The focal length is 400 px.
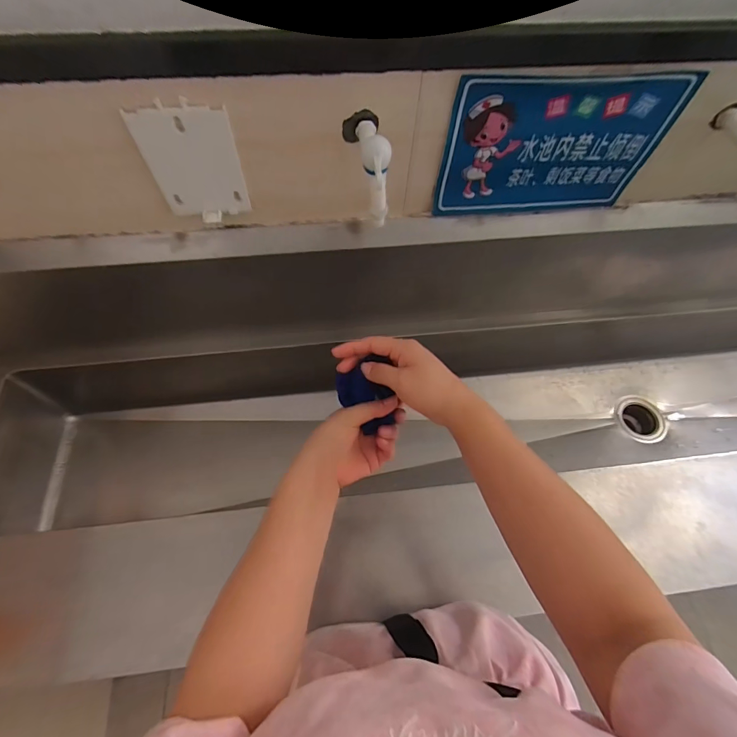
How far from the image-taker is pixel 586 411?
1.007 m

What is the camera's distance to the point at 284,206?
1.923ft

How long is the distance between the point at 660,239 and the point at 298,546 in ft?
2.737

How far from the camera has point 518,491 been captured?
1.185 ft

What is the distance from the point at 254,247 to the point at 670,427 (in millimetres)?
1081

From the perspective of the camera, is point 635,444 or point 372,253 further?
point 635,444

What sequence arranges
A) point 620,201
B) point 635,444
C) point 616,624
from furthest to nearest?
point 635,444 > point 620,201 > point 616,624

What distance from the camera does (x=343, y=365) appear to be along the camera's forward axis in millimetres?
446

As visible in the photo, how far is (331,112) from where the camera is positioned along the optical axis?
0.482 m

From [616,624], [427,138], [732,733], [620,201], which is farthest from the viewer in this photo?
[620,201]

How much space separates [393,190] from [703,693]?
606mm

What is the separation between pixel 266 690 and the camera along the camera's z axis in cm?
30.6

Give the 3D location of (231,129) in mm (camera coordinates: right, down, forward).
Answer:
(-163, -285, 482)

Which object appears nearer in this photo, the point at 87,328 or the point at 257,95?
the point at 257,95

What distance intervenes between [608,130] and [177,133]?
1.817 ft

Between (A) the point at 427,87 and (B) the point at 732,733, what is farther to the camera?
(A) the point at 427,87

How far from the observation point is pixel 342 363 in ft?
1.462

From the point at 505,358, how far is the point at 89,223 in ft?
3.486

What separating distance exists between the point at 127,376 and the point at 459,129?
937 millimetres

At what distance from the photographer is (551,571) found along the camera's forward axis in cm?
33.5

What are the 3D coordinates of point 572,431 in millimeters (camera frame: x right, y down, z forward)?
(500, 154, 988)

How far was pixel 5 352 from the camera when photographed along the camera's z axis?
30.26 inches

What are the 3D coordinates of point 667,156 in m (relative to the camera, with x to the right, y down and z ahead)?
(0.480, -0.340, 0.648)
